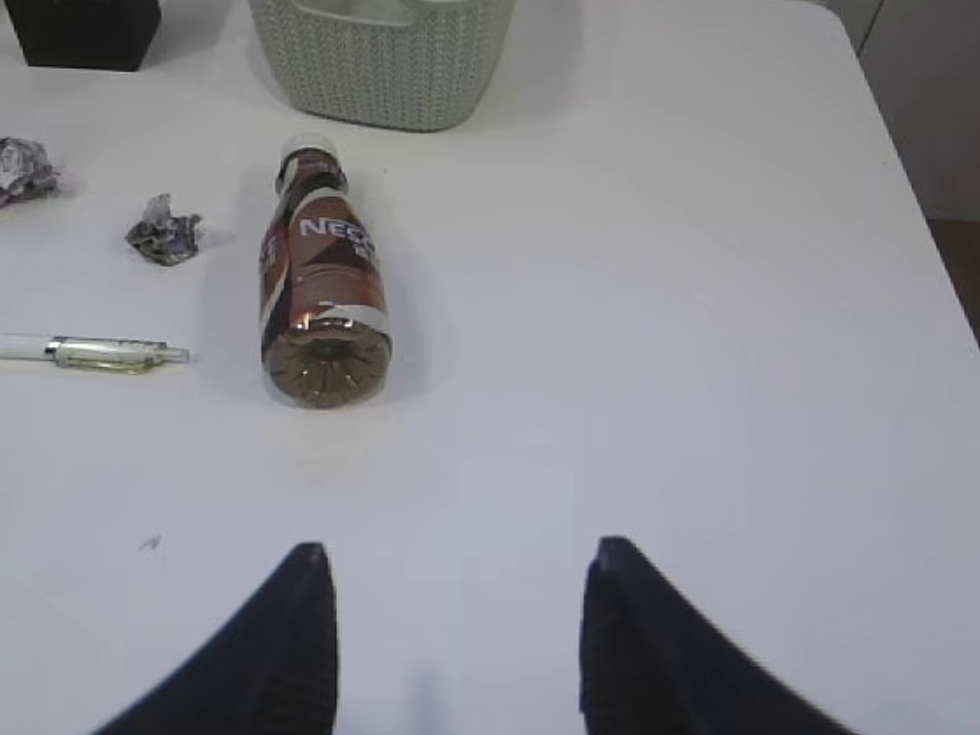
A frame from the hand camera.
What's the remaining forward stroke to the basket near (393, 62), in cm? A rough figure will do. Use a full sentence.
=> Only counting the approach direction, the basket near (393, 62) is forward of the fingertip plane by 43 cm.
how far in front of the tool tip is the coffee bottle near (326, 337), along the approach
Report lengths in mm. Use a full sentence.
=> Along the tool axis, the coffee bottle near (326, 337) sits beyond the tool tip by 244 mm.
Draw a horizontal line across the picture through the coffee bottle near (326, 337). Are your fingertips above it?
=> No.
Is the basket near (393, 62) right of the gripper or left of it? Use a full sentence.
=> The basket near (393, 62) is positioned to the gripper's left.
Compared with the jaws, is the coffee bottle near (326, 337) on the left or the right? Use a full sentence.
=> To reach the coffee bottle near (326, 337), the hand has to go left.
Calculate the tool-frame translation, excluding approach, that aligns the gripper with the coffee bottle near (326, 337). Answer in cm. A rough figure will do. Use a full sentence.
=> To center the coffee bottle near (326, 337) on the tool axis, the gripper moves 5 cm to the left and 6 cm down.
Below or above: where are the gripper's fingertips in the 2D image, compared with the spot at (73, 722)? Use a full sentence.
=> In the 2D image, the gripper's fingertips are above the spot at (73, 722).
